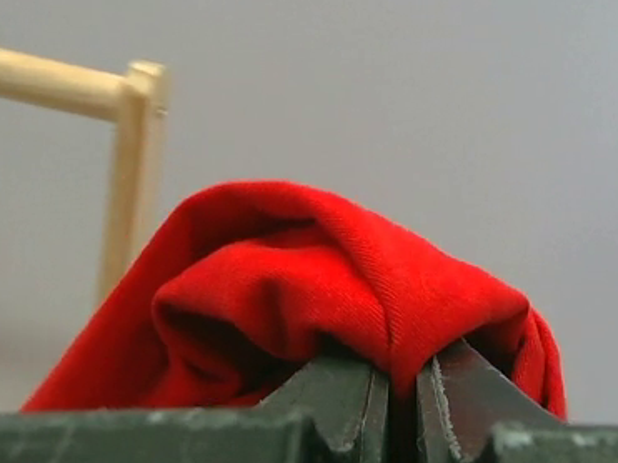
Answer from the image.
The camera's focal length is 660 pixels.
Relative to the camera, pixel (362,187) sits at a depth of 0.651 metres.
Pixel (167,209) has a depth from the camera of 0.651 metres.
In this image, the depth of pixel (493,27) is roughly 0.603 metres.
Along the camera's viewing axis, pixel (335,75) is 0.613 metres out.
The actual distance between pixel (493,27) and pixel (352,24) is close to 0.136 metres.
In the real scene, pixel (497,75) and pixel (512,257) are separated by 0.195 metres, point to point.
